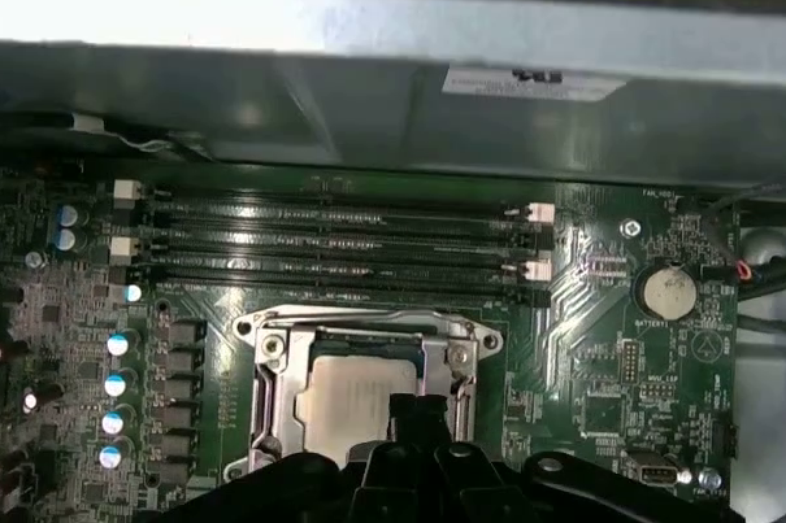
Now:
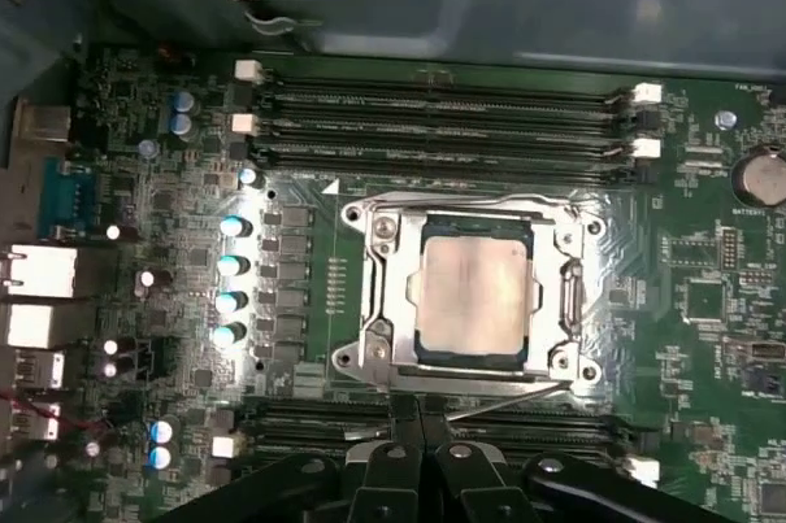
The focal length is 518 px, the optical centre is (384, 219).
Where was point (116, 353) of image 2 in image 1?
[0, 474]
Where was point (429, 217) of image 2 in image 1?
[318, 334]
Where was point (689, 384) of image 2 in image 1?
hidden
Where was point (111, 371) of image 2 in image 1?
out of view
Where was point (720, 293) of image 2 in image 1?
[619, 407]
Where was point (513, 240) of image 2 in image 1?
[404, 359]
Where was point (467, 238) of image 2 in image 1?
[356, 357]
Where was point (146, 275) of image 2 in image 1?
[30, 396]
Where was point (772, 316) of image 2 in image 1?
[671, 429]
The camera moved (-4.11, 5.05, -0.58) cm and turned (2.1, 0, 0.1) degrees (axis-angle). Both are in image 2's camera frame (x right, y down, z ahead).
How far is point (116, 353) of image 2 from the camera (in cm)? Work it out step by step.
Match in image 1: (0, 474)
Lens distortion: small
Without the rotation = (0, 474) rotated by (-2.1, 0, -0.1) degrees = (-7, 499)
Parallax in y = 499 - 353 = 146 px
Pixels from centre = 499 - 219 = 280 px
Depth = (focal length * move down - pixels from centre * move ahead) / parallax = (518 * 5.05 - 280 * (-0.58)) / 146 = (2615.9 - (-162.4)) / 146 = 2778.3 / 146 = 19.0 cm
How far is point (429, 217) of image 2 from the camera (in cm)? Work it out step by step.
Match in image 1: (318, 334)
Lens distortion: small
Without the rotation = (318, 334) rotated by (-2.1, 0, -0.1) degrees = (318, 354)
Parallax in y = 354 - 217 = 137 px
Pixels from centre = 354 - 219 = 135 px
Depth = (focal length * move down - pixels from centre * move ahead) / parallax = (518 * 5.05 - 135 * (-0.58)) / 137 = (2615.9 - (-78.3)) / 137 = 2694.2 / 137 = 19.7 cm
